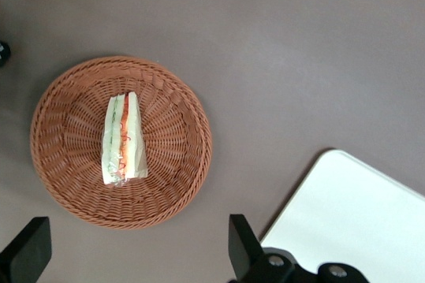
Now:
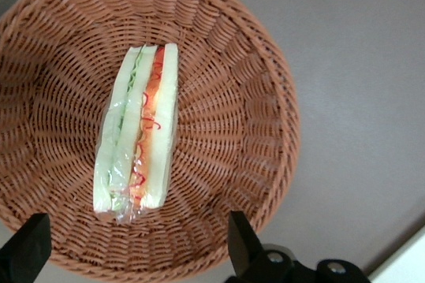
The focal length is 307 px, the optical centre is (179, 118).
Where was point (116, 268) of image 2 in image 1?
[126, 220]
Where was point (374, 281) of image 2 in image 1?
[288, 207]
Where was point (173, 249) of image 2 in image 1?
[157, 205]
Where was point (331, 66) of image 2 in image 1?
[229, 84]
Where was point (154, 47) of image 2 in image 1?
[124, 95]
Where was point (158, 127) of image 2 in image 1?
[129, 139]
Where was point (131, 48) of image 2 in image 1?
[111, 97]
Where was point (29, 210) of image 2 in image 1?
[73, 196]
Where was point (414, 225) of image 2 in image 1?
[305, 168]
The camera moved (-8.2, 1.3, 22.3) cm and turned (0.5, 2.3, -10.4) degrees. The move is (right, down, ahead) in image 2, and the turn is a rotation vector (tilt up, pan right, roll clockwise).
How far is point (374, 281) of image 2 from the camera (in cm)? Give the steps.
In image 1: (288, 207)
Lens distortion: small
Without the rotation = (288, 207) rotated by (-0.5, -2.3, 10.4) degrees = (257, 226)
Shift in x = 257 - 374 = -117 px
Pixels from centre = 257 - 179 = 78 px
Depth = (focal length · move right - pixels from centre · move ahead) / shift = (307 · (-8.2) - 78 · 22.3) / (-117) = (-2517.4 - 1739.4) / (-117) = -4256.8 / (-117) = 36.4 cm
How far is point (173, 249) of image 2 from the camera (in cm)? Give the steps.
In image 1: (157, 205)
Lens distortion: small
Without the rotation = (157, 205) rotated by (-0.5, -2.3, 10.4) degrees = (129, 202)
Shift in y = 202 - 249 = -47 px
Pixels from centre = 202 - 118 = 84 px
Depth = (focal length · move down - pixels from centre · move ahead) / shift = (307 · 1.3 - 84 · 22.3) / (-47) = (399.1 - 1873.2) / (-47) = -1474.1 / (-47) = 31.4 cm
